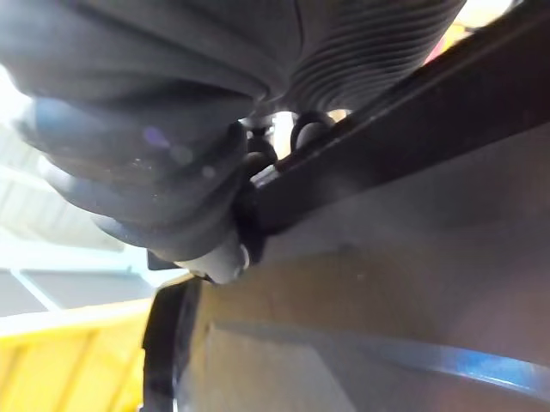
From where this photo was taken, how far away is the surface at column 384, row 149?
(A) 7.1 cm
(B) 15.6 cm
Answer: (A) 7.1 cm
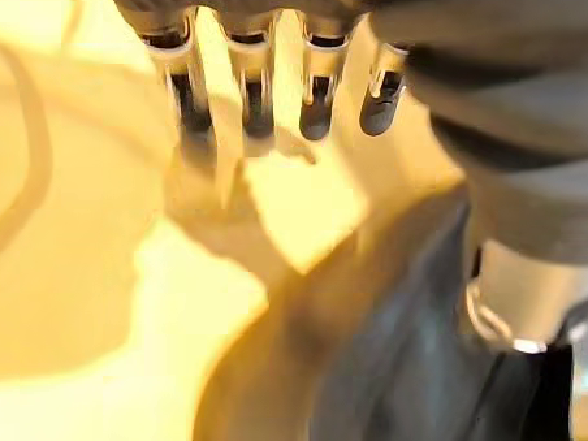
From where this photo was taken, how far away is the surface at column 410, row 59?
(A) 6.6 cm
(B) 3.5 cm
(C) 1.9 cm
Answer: (A) 6.6 cm
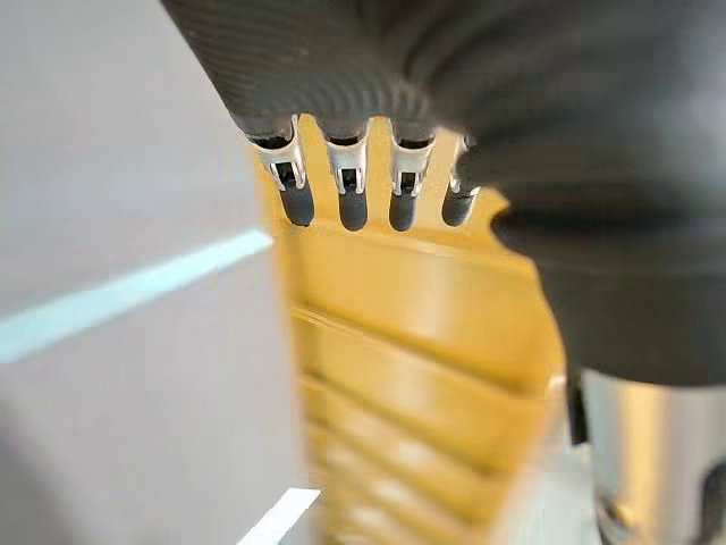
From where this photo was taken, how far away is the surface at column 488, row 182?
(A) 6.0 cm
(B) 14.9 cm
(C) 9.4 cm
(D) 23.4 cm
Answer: (A) 6.0 cm
